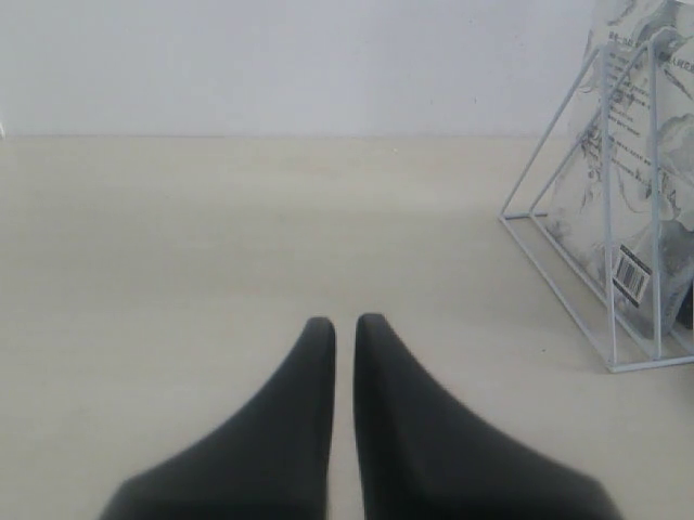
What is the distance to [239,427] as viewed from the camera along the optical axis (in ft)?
0.241

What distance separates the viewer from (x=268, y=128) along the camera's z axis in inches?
26.94

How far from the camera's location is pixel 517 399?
34.0 cm

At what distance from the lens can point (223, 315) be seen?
0.410 m

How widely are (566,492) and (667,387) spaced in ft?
1.156

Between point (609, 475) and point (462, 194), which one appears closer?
point (609, 475)

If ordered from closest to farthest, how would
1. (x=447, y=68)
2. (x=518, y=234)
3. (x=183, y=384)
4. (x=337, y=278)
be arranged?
1. (x=183, y=384)
2. (x=337, y=278)
3. (x=518, y=234)
4. (x=447, y=68)

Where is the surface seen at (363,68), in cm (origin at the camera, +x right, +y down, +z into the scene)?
(2.2, -20.0, 64.0)

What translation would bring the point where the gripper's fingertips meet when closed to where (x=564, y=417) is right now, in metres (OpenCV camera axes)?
(0.132, 0.079, 0.208)

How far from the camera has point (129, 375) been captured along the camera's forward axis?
0.363m

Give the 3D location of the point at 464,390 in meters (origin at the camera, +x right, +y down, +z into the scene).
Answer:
(0.077, 0.100, 0.345)

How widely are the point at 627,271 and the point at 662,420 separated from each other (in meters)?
0.104

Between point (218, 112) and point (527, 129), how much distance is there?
0.393 meters

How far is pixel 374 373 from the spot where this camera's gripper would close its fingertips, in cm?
2.9

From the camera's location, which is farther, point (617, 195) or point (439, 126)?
point (439, 126)

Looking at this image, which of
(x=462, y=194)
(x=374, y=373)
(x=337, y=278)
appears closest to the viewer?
(x=374, y=373)

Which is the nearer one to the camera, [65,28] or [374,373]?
[374,373]

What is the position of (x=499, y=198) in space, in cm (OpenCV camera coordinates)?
(16.1, -3.9, 55.8)

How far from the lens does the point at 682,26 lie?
319 millimetres

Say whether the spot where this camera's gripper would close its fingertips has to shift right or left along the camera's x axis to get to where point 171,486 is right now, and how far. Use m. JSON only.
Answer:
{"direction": "left", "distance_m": 0.019}

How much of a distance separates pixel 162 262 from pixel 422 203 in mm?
258

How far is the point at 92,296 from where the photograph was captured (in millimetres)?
432

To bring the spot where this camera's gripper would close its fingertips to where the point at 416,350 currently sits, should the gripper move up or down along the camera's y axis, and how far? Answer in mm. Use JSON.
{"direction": "down", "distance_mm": 47}

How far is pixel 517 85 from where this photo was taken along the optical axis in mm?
653

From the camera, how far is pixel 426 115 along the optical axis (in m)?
0.672

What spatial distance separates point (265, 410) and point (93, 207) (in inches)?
20.90

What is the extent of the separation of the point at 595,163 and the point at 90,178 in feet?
1.677
